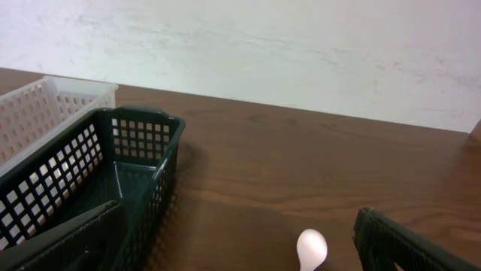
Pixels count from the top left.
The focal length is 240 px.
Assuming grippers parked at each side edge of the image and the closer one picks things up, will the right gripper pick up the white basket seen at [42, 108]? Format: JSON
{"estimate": "no"}
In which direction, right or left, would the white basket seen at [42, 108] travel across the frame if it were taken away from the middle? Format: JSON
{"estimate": "left"}
